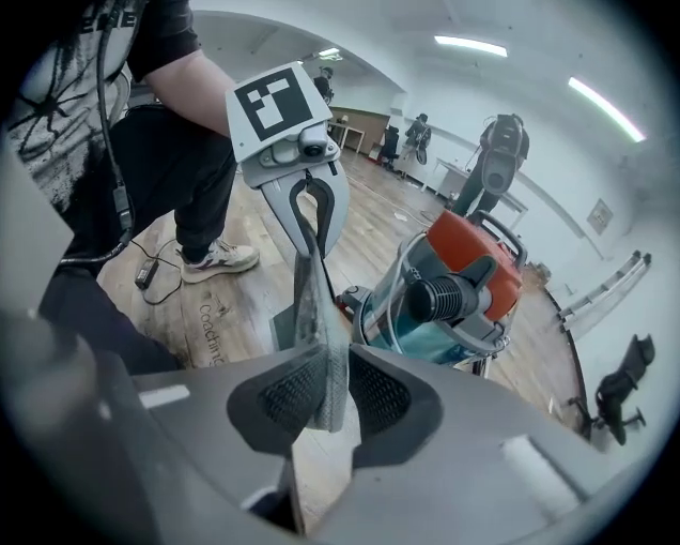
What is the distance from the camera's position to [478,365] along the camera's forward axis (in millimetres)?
496

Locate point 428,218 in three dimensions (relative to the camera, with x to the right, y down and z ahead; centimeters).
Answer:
(105.1, -63.4, 172.2)

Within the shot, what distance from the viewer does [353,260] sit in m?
0.80

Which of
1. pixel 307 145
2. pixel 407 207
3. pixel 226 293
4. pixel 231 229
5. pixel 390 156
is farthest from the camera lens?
pixel 390 156

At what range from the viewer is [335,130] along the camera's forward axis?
3.75m

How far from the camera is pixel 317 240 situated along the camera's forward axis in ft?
0.65

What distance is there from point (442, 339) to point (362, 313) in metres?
0.23

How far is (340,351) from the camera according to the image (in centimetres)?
10.8

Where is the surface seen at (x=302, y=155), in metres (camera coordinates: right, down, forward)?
(-0.038, -0.116, 0.138)

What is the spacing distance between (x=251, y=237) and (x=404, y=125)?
447.9 centimetres

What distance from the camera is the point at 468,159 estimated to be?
7.807 ft

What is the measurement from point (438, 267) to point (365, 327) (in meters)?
0.26

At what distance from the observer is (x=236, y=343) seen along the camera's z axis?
40.0 centimetres

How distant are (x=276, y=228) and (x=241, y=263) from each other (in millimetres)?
318

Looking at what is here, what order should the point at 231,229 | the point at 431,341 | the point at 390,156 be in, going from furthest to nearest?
the point at 390,156 > the point at 231,229 > the point at 431,341

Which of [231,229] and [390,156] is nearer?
[231,229]

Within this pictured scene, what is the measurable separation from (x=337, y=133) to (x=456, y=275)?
5.38m

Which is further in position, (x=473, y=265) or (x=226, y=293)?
(x=226, y=293)

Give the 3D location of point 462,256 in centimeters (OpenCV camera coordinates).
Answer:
(18.5, -2.3, 20.9)

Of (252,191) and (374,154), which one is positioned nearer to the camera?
(252,191)

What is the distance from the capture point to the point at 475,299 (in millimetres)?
174

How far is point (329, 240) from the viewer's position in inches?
7.56

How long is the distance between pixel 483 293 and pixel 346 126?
201.97 inches
